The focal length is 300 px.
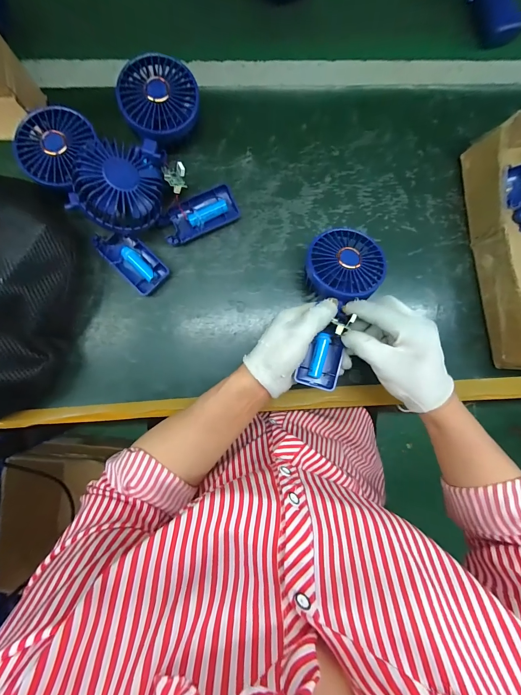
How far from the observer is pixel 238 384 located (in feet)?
1.041

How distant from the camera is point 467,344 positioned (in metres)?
0.397

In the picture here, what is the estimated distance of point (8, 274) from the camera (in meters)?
0.311

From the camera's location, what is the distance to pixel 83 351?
37.2 centimetres

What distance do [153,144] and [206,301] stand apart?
0.190 meters

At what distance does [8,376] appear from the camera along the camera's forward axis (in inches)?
12.67

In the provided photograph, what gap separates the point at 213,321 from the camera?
0.377 metres

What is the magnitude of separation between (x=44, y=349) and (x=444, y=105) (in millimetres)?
564

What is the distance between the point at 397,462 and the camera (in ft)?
3.378

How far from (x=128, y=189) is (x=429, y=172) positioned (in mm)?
365

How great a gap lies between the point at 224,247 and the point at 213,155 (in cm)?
11.8

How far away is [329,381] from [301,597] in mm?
189

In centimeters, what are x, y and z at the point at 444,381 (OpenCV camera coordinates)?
(18.4, 3.4, 30.2)

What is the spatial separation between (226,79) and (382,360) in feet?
1.323

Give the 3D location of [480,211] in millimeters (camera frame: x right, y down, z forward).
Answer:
(266, -165, 364)

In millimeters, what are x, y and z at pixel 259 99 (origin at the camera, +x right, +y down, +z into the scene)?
(-1, -309, 375)

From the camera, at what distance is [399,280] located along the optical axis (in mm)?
388

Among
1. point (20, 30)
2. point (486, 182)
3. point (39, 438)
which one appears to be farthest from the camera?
point (39, 438)

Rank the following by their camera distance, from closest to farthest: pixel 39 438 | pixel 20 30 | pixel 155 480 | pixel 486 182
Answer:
1. pixel 155 480
2. pixel 486 182
3. pixel 20 30
4. pixel 39 438

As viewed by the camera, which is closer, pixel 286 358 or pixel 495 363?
pixel 286 358

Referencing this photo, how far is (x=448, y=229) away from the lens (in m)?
0.389

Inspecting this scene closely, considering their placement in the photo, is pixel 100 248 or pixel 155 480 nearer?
pixel 155 480

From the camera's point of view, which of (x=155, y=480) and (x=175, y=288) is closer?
(x=155, y=480)
